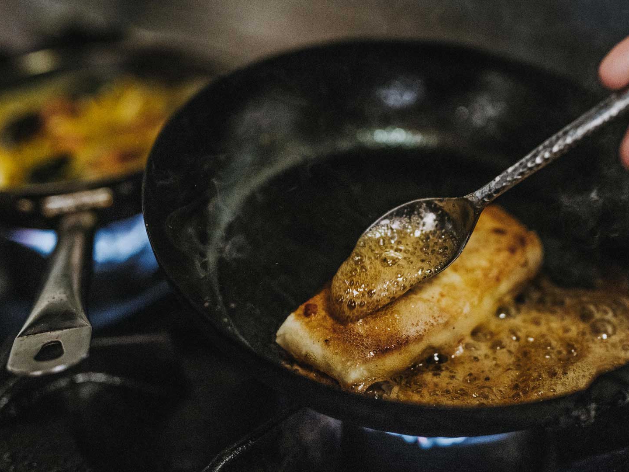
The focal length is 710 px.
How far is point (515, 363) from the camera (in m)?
0.308
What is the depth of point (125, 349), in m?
0.332
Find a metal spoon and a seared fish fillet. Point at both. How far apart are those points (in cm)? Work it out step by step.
Metal spoon: at (455, 217), depth ≈ 32.6 cm
Seared fish fillet: at (416, 309), depth ≈ 30.6 cm
Gap in the image plane ≈ 4.4 cm
Depth gap = 32.6 - 30.6 = 2.0 cm
Distance = √(gap in the image plane² + depth gap²) = √(4.4² + 2.0²) = 4.8 cm
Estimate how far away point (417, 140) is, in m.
0.428
